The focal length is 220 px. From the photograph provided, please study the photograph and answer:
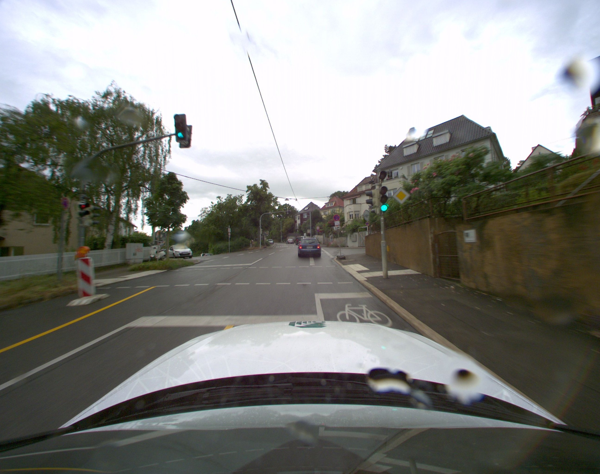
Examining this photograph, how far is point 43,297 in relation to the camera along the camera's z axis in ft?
20.6

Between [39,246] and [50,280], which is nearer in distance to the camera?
[50,280]

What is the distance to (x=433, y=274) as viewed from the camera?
728cm

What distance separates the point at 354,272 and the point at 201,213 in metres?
72.1

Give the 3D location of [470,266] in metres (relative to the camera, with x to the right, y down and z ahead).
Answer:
(4.13, 0.77, 5.59)

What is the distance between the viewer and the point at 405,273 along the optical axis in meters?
7.71

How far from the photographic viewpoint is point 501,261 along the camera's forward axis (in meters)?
4.69

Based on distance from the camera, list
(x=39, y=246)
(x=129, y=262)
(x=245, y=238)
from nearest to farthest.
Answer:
(x=129, y=262)
(x=39, y=246)
(x=245, y=238)

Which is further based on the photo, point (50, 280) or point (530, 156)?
point (50, 280)

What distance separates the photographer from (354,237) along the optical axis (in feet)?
97.9

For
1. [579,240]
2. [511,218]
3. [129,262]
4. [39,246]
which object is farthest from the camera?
[39,246]

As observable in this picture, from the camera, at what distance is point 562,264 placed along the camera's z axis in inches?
141

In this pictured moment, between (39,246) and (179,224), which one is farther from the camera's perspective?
(39,246)

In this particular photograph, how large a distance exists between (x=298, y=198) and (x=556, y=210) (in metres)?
25.1

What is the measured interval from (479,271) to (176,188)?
1476 centimetres

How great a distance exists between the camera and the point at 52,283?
22.8 feet

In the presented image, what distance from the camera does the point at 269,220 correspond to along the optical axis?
151 feet

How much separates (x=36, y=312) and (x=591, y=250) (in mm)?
10589

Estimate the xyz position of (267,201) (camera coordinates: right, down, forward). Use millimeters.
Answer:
(-6077, -5585, 37661)

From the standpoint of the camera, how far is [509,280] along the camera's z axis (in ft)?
14.9

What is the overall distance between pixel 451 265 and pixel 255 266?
8.64 m

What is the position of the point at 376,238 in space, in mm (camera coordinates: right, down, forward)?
(4191, 143, 13067)

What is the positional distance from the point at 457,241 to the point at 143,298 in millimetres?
8445
